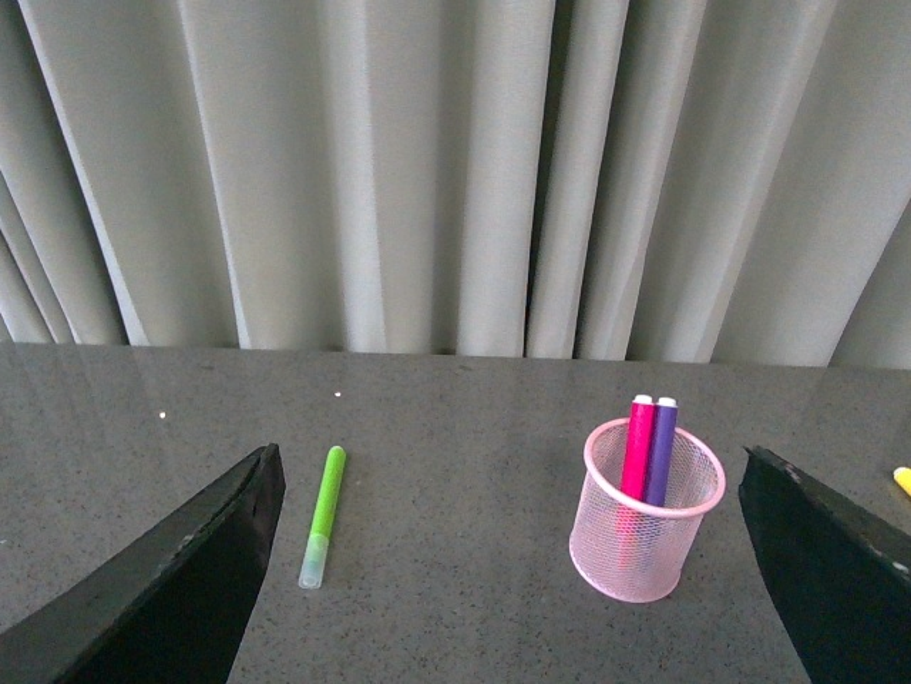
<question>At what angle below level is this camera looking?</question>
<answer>29°.</answer>
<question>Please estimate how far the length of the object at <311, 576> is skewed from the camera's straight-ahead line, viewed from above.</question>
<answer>3°.</answer>
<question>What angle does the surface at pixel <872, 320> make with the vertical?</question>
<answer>3°.</answer>
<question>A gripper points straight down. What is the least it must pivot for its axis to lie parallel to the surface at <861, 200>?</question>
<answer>3°.</answer>
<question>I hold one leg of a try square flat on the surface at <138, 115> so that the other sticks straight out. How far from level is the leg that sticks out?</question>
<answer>3°.</answer>
